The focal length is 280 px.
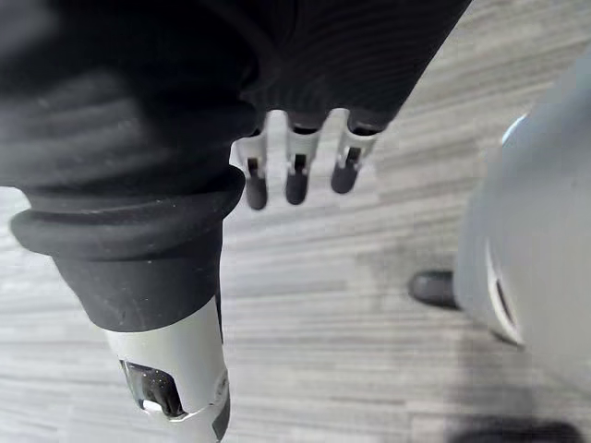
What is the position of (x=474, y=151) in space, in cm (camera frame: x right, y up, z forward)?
(36.2, 15.4, 54.2)

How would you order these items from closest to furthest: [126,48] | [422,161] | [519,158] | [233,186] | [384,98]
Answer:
[126,48]
[233,186]
[384,98]
[519,158]
[422,161]

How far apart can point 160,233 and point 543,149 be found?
0.20 meters

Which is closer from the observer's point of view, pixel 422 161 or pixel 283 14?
pixel 283 14

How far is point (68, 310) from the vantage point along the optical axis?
992 millimetres

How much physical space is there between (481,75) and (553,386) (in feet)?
1.91

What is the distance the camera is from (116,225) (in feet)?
0.18

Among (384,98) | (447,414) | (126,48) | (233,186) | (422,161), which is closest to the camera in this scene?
(126,48)

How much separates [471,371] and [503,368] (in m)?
0.05

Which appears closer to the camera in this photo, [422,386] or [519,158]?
[519,158]

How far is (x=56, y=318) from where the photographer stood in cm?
101.8

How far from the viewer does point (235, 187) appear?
6.9 centimetres

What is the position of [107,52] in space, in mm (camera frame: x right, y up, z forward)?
(-26, 26, 41)

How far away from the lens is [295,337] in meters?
0.61

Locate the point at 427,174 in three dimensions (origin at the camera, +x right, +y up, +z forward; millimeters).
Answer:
(283, 114, 568)

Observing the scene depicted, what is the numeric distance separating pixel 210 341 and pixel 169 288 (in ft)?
0.09

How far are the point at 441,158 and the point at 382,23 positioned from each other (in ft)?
1.92

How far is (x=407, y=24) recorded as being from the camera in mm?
66

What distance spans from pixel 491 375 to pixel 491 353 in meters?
0.04

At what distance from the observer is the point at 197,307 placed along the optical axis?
0.08 m

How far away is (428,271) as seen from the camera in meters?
0.53

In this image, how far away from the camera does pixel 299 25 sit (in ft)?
0.20
